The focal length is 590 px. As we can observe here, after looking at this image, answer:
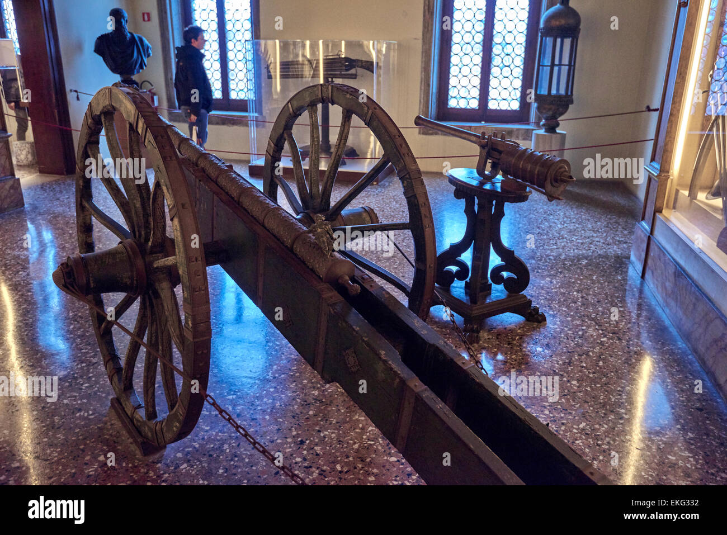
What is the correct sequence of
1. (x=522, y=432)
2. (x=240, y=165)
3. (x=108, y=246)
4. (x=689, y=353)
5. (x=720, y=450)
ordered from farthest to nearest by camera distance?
(x=240, y=165), (x=108, y=246), (x=689, y=353), (x=720, y=450), (x=522, y=432)

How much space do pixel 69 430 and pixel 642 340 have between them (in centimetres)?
310

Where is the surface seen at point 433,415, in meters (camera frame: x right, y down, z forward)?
(0.18, 0.39, 1.55)

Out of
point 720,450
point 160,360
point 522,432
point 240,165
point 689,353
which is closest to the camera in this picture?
point 522,432

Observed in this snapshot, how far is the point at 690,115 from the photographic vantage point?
3.88 m

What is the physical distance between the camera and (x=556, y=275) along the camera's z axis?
448 centimetres

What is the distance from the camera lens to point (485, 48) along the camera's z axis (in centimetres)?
819

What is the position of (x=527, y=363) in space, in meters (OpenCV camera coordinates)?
(0.90, 0.53, 3.23)

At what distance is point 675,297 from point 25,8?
7750 millimetres

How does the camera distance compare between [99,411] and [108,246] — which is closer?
[99,411]

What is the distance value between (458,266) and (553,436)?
2.30 metres

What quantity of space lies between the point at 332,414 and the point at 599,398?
51.9 inches

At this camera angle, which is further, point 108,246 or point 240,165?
point 240,165

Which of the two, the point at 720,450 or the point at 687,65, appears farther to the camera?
the point at 687,65

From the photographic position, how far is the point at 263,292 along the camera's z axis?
2.25 m

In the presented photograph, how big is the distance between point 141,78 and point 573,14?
644cm

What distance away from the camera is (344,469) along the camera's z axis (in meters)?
2.39

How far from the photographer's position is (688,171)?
3902 mm

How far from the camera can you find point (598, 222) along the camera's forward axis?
5859 millimetres

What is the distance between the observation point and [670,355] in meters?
3.30

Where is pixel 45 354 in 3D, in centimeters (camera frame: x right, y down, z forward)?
(-176, 48, 324)

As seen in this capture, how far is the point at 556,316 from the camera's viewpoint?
12.5 feet

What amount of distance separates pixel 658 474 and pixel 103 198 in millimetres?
6211
